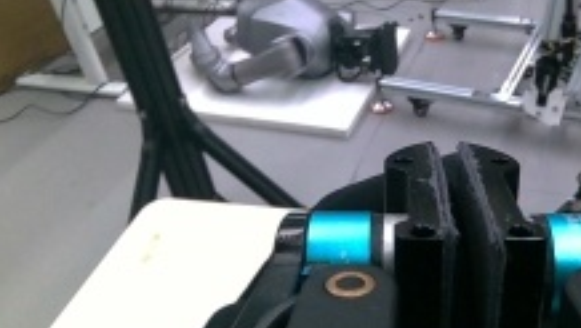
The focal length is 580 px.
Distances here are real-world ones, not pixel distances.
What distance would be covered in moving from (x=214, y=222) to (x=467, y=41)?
5.842 ft

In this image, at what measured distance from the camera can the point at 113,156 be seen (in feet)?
6.206

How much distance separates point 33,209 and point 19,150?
13.74 inches

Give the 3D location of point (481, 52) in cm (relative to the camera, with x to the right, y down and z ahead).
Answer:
(70.7, -41.7, 206.6)

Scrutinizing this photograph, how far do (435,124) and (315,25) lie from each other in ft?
1.681

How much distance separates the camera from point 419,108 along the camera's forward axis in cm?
178.9

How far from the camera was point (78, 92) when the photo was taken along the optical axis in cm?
225.9

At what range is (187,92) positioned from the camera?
2.098 meters

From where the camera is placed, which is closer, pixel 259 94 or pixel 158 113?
pixel 158 113

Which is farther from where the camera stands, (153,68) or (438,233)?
(153,68)

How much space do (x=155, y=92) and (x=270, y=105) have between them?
64.6cm

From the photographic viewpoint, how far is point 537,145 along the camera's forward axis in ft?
5.218

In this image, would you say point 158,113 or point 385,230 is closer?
point 385,230

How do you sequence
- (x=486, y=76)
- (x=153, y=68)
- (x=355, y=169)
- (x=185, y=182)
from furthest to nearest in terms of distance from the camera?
(x=486, y=76) → (x=355, y=169) → (x=185, y=182) → (x=153, y=68)

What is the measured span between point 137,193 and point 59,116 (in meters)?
0.917

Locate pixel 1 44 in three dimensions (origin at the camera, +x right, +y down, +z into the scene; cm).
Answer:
(-105.3, -44.5, 235.9)

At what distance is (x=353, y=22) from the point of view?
203.2 cm

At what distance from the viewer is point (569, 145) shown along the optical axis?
1567mm

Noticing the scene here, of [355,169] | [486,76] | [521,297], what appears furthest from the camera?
[486,76]

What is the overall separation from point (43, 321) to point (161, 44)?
670 millimetres

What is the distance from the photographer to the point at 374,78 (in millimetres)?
1911

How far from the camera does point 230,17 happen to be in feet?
8.451

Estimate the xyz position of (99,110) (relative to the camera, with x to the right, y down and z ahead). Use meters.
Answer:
(-0.644, -0.184, 2.144)
